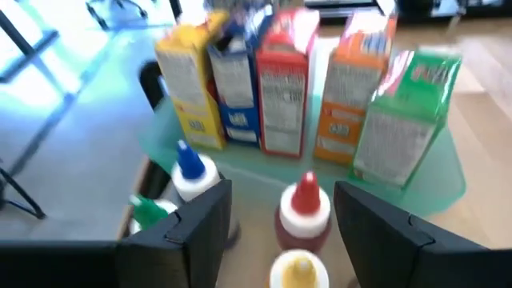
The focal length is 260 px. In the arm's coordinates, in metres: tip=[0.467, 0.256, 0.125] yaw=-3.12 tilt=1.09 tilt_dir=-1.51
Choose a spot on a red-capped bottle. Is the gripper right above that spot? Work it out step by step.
Red-capped bottle: at (305, 213)
Going straight down, the gripper lands at: (283, 231)
Gap right in the picture: about 0.011 m
Gap up in the picture: about 0.006 m
Picture right, in the arm's axes = (cos(yaw), sin(yaw)) = (cos(-3.12), sin(-3.12)) = (-1.000, -0.022)
Picture up, in the arm's axes = (-sin(yaw), cos(yaw)) = (0.022, -1.000)
Move = gap right * picture right + gap up * picture up = 0.011 * (-1.000, -0.022) + 0.006 * (0.022, -1.000) = (-0.011, -0.006) m
New position = tip + move = (0.467, 0.256) + (-0.011, -0.006) = (0.456, 0.250) m
Distance to move = sqrt((-0.011)^2 + (-0.006)^2) = 0.013 m
Lined up (within 0.02 m)? 0.013 < 0.02, so yes
